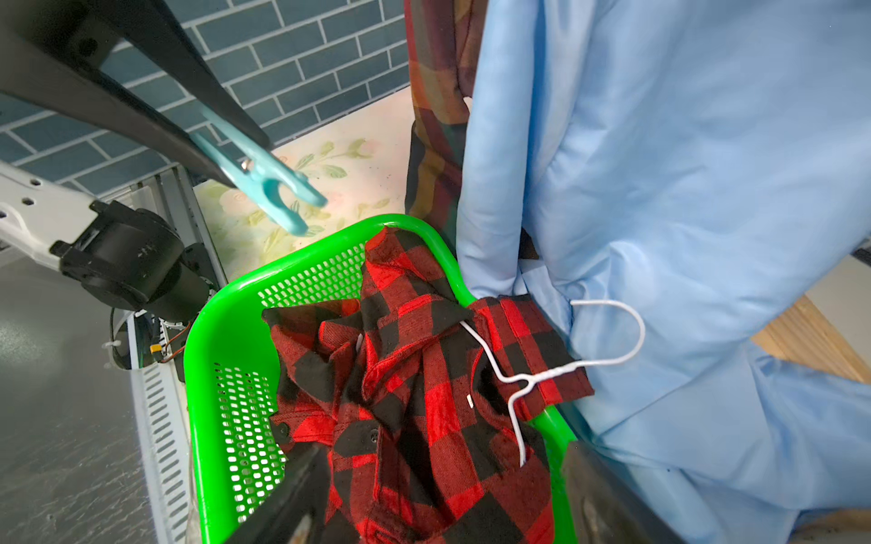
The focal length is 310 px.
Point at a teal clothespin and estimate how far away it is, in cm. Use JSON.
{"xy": [258, 182], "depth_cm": 11.7}
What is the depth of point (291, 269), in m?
0.329
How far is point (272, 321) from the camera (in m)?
0.279
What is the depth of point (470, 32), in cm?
26.0
